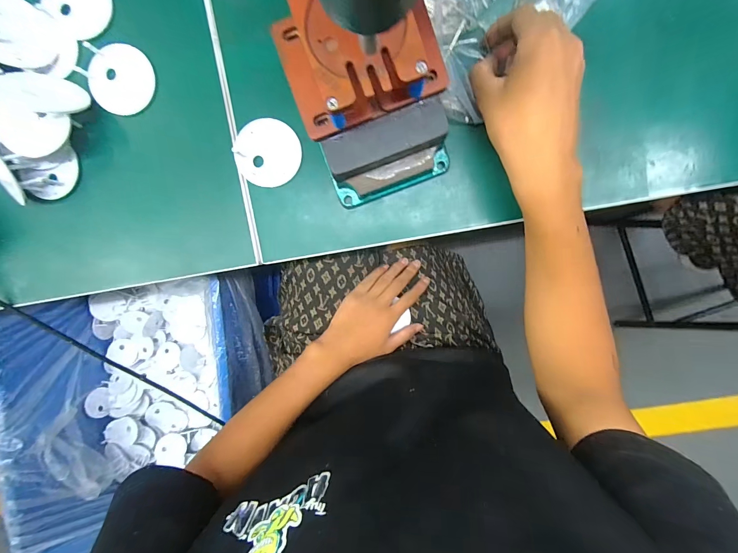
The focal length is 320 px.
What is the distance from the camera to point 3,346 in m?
0.51

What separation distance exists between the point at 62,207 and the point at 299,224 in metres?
0.24

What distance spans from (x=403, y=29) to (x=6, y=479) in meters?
0.84

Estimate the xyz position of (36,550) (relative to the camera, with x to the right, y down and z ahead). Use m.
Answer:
(-0.573, 0.472, 0.556)

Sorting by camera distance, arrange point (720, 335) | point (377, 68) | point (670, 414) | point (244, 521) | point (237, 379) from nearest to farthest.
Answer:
point (377, 68)
point (244, 521)
point (237, 379)
point (720, 335)
point (670, 414)

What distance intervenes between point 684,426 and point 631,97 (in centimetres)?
140.4

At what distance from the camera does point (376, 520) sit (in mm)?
222

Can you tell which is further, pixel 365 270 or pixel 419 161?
pixel 365 270

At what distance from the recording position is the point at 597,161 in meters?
0.30

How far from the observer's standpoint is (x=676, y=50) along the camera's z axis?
0.29m

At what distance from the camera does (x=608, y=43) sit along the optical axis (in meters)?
0.29

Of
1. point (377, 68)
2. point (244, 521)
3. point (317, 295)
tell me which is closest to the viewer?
point (377, 68)

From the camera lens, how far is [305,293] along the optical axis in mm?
455

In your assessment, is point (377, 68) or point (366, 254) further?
point (366, 254)

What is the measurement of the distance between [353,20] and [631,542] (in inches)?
12.43

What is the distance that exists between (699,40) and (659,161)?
107 mm

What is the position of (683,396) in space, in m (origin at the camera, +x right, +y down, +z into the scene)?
(1.151, 0.438, 1.179)

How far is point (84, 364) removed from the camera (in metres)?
0.65

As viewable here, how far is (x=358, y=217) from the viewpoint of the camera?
0.32 metres

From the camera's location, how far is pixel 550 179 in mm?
244

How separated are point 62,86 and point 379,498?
471 millimetres

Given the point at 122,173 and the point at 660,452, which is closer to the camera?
the point at 660,452

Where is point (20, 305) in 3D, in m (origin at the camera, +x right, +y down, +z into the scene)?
(-0.374, 0.031, 0.346)
